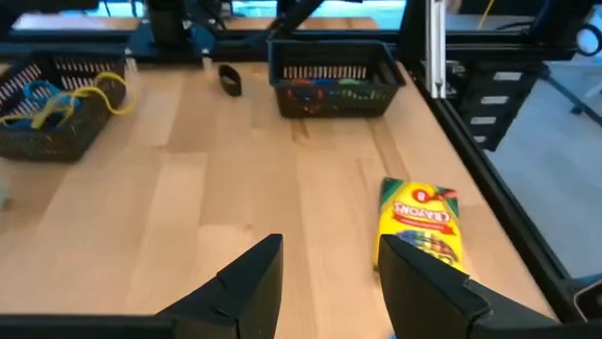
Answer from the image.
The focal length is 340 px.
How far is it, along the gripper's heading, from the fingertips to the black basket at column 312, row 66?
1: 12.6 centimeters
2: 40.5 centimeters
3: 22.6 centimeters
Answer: 2: 40.5 centimeters
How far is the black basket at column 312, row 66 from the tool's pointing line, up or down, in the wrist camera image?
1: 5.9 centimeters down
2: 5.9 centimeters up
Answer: 2: 5.9 centimeters up
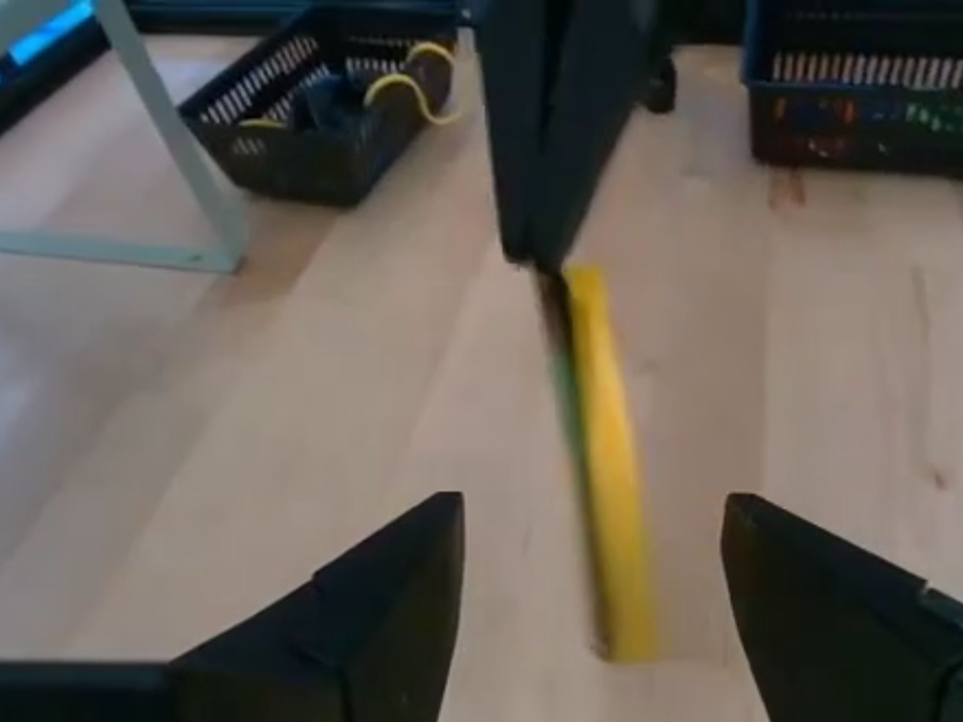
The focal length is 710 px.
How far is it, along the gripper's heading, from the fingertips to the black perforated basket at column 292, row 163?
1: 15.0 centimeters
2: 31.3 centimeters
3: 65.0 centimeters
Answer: 2: 31.3 centimeters
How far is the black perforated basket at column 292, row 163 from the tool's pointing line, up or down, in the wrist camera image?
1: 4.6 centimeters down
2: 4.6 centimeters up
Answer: 2: 4.6 centimeters up
